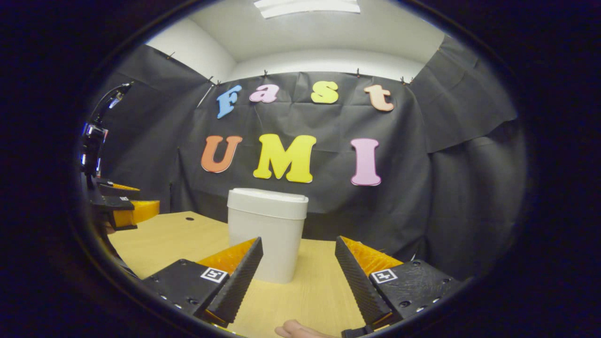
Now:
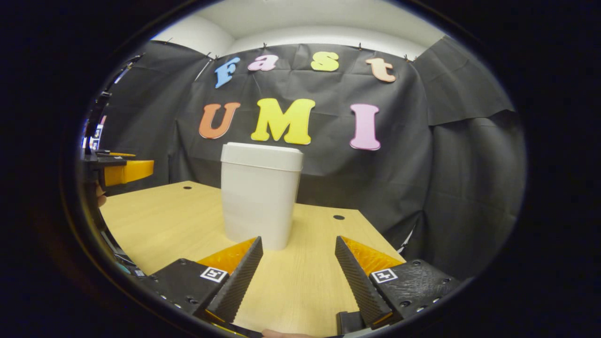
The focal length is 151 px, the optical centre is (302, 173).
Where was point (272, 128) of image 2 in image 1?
[274, 166]
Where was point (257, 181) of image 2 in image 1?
[263, 229]
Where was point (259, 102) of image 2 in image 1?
[261, 138]
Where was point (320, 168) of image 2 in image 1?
[322, 206]
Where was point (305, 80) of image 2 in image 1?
[306, 114]
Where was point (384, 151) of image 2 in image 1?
[384, 185]
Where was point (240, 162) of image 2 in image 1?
[246, 210]
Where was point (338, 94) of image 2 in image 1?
[338, 128]
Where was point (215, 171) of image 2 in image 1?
[218, 206]
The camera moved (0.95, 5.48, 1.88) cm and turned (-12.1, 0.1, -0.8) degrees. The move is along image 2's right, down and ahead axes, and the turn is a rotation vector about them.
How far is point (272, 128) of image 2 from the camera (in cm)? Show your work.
Match in image 1: (274, 166)
Lens distortion: too large to triangulate
Estimated depth ~ 81.0 cm
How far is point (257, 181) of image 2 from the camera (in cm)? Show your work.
Match in image 1: (263, 229)
Lens distortion: too large to triangulate
Estimated depth ~ 32.5 cm
